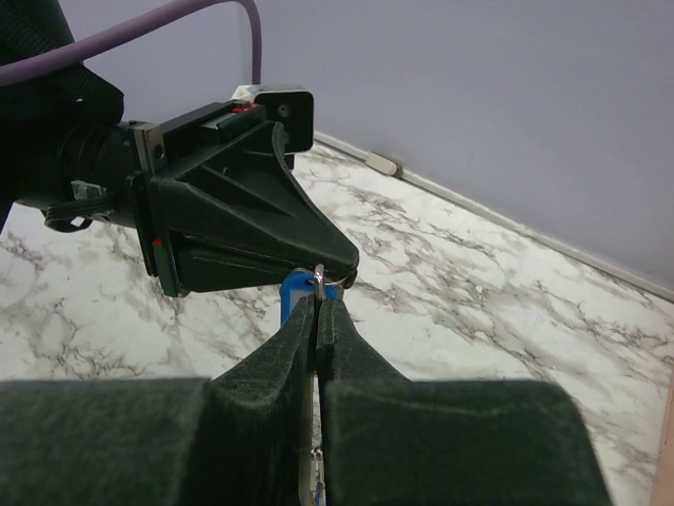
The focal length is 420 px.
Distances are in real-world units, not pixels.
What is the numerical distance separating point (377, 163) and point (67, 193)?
0.552 m

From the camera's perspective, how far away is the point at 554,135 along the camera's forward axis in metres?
0.537

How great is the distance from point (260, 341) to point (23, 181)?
0.862ft

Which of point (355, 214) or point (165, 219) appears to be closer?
point (165, 219)

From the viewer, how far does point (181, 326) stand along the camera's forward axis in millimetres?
436

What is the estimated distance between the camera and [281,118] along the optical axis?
0.877 ft

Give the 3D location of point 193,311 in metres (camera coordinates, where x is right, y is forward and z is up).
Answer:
(-0.159, 0.452, -0.062)

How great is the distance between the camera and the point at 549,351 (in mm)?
441

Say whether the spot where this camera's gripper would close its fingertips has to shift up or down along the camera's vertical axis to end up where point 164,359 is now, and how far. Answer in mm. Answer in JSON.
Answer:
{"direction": "down", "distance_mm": 85}

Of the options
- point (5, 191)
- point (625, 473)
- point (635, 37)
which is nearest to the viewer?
point (5, 191)

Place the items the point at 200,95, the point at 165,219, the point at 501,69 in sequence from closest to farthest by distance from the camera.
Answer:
the point at 165,219, the point at 501,69, the point at 200,95

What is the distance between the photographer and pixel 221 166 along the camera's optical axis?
0.193m

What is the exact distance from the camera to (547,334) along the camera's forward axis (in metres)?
0.459

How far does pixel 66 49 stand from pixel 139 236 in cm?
8.8

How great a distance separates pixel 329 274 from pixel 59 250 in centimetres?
49.1

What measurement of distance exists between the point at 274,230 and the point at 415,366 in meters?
0.300

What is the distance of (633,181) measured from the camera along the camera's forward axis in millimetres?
505

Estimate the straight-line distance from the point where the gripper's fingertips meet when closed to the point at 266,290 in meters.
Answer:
0.344

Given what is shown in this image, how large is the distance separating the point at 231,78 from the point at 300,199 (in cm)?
76.0

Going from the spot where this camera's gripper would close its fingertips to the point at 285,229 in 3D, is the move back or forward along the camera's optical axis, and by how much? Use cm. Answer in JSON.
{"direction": "forward", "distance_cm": 1.9}

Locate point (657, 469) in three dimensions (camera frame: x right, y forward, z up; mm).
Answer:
(273, 352, -184)

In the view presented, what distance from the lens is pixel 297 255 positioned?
161 millimetres

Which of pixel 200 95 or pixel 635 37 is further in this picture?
pixel 200 95

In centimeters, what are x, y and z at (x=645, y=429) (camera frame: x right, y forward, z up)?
(28.4, 38.0, -16.2)

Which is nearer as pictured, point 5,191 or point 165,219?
point 165,219

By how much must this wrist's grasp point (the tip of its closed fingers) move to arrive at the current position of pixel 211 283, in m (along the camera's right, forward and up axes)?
(-0.050, 0.034, 0.006)

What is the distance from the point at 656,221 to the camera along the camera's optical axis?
0.510m
